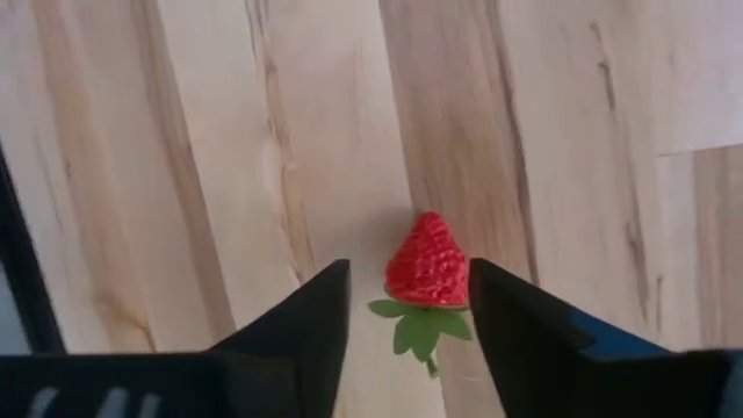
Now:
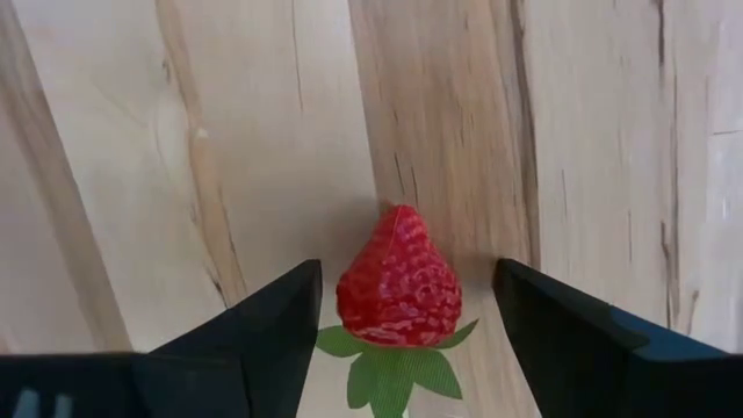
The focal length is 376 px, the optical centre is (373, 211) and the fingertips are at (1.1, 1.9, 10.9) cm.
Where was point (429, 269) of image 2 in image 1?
[450, 253]
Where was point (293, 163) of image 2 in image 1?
[353, 183]
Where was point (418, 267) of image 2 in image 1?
[442, 252]
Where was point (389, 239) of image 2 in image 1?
[422, 234]
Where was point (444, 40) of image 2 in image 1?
[457, 99]
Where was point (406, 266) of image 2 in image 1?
[434, 251]
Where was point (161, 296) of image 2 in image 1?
[256, 282]
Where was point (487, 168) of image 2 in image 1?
[491, 186]
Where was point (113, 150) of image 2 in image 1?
[231, 181]
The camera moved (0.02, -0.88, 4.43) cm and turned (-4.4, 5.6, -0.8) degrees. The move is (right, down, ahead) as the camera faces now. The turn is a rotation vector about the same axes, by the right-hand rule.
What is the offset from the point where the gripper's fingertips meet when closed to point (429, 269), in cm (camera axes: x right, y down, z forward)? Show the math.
In image 1: (450, 253)
Lens distortion: small
With the camera's turn undone = (450, 253) rotated by (4.4, -5.6, 0.8) degrees = (412, 224)
Disparity in y = 224 - 269 = -45 px
Pixels from centre = 224 - 211 = 13 px
Depth = (focal length × move down - pixels from centre × move ahead) / disparity = (376 × (-0.88) - 13 × 4.43) / (-45) = (-330.88 - 57.59) / (-45) = -388.47 / (-45) = 8.6 cm
Right of the camera = (x - centre x) × depth / focal length = (429 - 373) × 8.6 / 376 = 1.3 cm
Down from the camera = (y - centre y) × depth / focal length = (269 - 211) × 8.6 / 376 = 1.3 cm
From the fingertips = (right, down, depth) - fingertips = (1.3, 1.3, 8.6) - (1.1, 1.9, 10.9) = (0.2, -0.6, -2.3) cm
Would closing now pinch that exact spot? maybe
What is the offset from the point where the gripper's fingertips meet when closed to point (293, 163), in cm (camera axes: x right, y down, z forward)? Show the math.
In image 1: (353, 183)
Lens distortion: small
With the camera's turn undone = (353, 183) rotated by (4.4, -5.6, 0.8) degrees = (316, 153)
Disparity in x = 316 - 293 = 23 px
Pixels from centre = 316 - 373 = -57 px
Depth = (focal length × move right - pixels from centre × move ahead) / disparity = (376 × 0.02 - (-57) × 4.43) / 23 = (7.52 - (-252.51)) / 23 = 260.03 / 23 = 11.3 cm
Right of the camera = (x - centre x) × depth / focal length = (293 - 373) × 11.3 / 376 = -2.4 cm
Down from the camera = (y - centre y) × depth / focal length = (163 - 211) × 11.3 / 376 = -1.4 cm
From the fingertips = (right, down, depth) - fingertips = (-2.4, -1.4, 11.3) - (1.1, 1.9, 10.9) = (-3.5, -3.3, 0.4) cm
Would closing now pinch that exact spot? no
